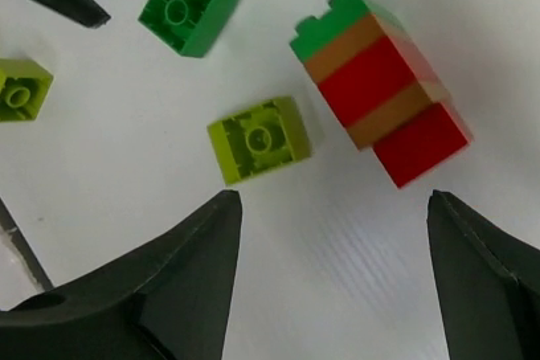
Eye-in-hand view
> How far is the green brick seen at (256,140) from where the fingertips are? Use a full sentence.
The Euclidean distance from the gripper fingertips to the green brick seen at (256,140) is 108 mm.
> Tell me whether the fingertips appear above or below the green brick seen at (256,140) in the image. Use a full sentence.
In the image, the fingertips are below the green brick seen at (256,140).
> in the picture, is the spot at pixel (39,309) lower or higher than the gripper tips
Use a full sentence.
In the picture, the spot at pixel (39,309) appears lower than the gripper tips.
